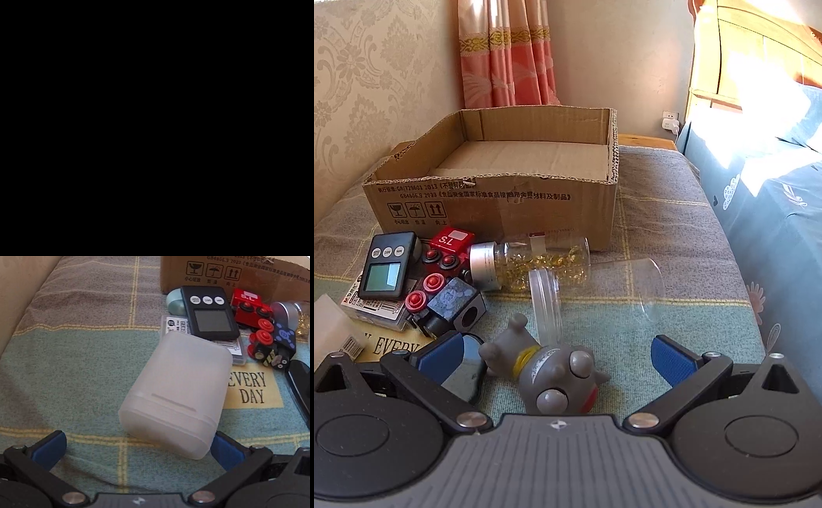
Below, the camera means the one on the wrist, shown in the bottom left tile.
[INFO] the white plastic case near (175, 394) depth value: 13.5 cm
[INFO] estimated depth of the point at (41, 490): 6.0 cm
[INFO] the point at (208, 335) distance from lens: 20.4 cm
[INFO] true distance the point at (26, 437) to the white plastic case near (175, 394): 12.2 cm
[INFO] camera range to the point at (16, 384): 17.9 cm
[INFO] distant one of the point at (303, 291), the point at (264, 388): The point at (303, 291)
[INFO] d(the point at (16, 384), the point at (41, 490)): 15.4 cm
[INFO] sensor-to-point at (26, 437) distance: 15.2 cm
